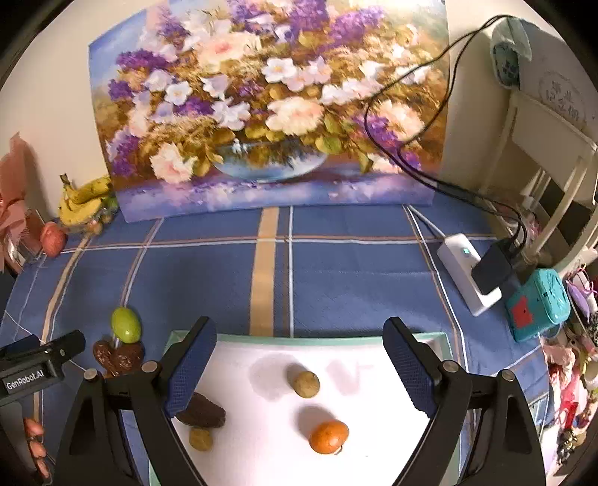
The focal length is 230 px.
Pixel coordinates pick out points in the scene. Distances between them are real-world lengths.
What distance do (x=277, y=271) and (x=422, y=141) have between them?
0.942 feet

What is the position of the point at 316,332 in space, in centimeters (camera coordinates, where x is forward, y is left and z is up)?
(22.7, -1.9, -7.8)

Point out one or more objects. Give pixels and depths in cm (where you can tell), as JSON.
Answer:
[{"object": "date", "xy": [202, 413], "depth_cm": 15.7}, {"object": "flower painting", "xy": [269, 111], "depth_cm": 26.1}, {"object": "white power strip", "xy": [467, 272], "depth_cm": 23.6}, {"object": "tan round fruit", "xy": [305, 384], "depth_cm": 17.9}, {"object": "teal box", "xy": [538, 303]}]

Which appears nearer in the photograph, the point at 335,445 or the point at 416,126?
the point at 335,445

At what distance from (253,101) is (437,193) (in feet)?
1.20

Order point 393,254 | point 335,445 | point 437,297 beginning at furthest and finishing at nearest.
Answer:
point 393,254
point 437,297
point 335,445

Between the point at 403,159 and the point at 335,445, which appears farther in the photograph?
the point at 403,159

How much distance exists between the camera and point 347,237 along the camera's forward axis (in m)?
0.31

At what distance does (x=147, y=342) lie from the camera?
219mm

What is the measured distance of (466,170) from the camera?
1.238ft

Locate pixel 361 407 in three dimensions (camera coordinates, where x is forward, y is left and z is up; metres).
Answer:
(0.178, -0.060, -0.144)

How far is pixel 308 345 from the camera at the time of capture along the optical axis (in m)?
0.21

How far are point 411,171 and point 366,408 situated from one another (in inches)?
12.97

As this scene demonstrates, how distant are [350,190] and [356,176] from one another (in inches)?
0.97

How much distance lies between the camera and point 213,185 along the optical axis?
32.7 centimetres

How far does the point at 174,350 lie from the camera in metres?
0.07

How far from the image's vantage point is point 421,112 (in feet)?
0.82

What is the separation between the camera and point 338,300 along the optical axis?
248mm
